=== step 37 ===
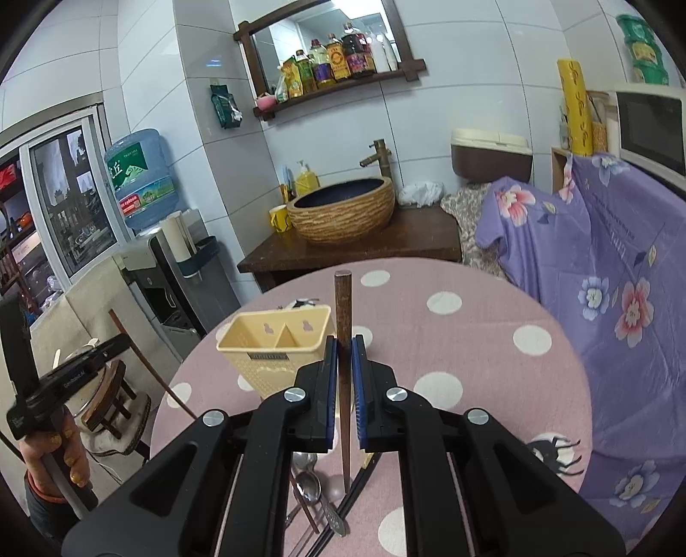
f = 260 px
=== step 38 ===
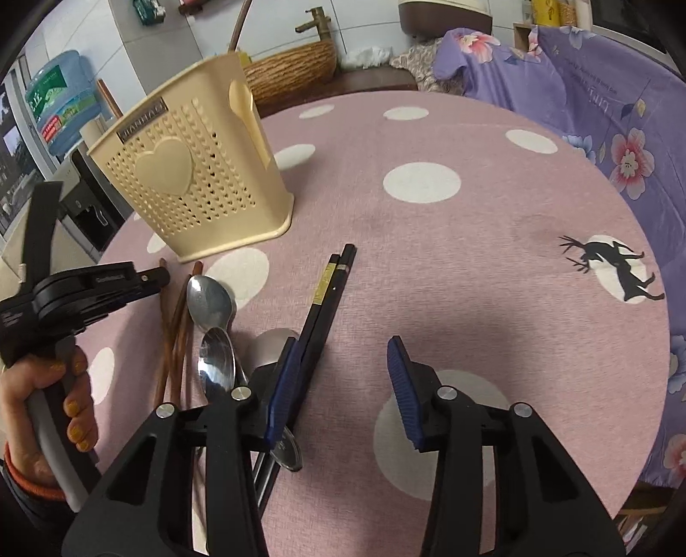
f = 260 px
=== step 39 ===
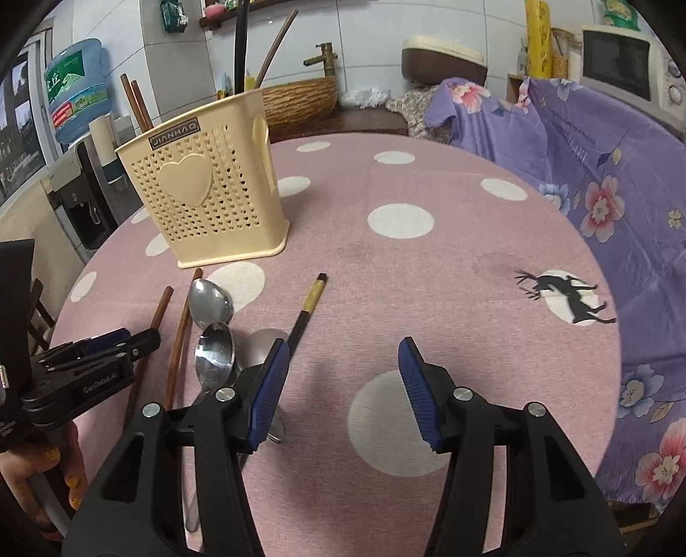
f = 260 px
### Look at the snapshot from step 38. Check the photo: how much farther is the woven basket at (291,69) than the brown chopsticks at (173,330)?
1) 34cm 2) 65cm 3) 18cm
1

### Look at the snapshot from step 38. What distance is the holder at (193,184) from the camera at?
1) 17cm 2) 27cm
1

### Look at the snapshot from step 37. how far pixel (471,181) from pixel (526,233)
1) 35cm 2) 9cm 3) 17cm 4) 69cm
1

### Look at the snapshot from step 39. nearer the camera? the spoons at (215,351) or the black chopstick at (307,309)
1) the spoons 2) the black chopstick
1

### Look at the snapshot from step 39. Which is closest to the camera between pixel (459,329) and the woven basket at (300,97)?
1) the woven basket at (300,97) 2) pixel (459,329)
2

